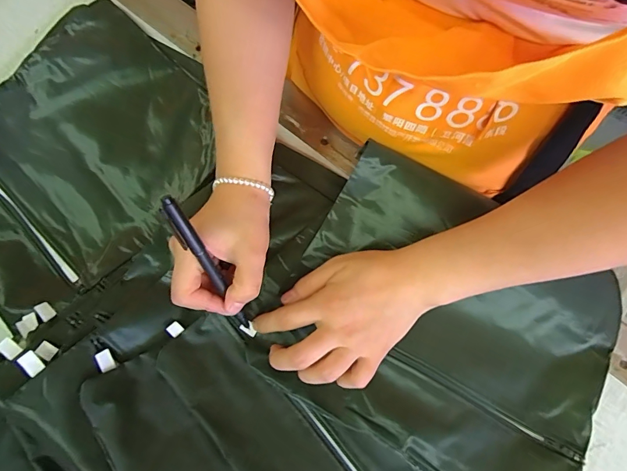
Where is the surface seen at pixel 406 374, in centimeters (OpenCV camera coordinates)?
(7.7, 11.5, 32.7)

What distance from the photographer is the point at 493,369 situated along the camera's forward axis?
334 mm

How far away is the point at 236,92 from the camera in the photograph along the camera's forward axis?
31.3 cm

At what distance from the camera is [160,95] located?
1.380 feet

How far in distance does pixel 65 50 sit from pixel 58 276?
0.252 meters

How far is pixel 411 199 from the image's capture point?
33.5 centimetres

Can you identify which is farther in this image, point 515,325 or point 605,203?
point 515,325

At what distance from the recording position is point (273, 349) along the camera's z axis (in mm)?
316

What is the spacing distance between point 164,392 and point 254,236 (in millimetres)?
138

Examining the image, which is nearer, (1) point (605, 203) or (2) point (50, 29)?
(1) point (605, 203)

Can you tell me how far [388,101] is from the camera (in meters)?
0.325

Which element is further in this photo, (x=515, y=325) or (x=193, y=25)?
(x=193, y=25)

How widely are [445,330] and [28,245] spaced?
40.6 cm

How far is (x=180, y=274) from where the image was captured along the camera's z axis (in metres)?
0.279

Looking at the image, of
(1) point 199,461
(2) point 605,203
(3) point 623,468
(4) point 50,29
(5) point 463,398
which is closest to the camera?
(2) point 605,203

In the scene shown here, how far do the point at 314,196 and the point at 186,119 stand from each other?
6.45 inches

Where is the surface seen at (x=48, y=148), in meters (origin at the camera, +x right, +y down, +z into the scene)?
(-0.285, -0.094, 0.408)

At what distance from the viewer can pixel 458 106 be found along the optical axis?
12.09 inches

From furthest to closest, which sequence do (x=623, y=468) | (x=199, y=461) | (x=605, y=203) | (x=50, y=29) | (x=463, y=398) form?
1. (x=50, y=29)
2. (x=623, y=468)
3. (x=463, y=398)
4. (x=199, y=461)
5. (x=605, y=203)

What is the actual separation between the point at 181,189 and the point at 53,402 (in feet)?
0.671

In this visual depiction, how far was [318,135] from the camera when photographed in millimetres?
428

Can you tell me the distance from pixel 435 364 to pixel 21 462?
321mm

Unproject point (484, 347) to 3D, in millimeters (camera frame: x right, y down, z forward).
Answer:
(145, 96, 340)
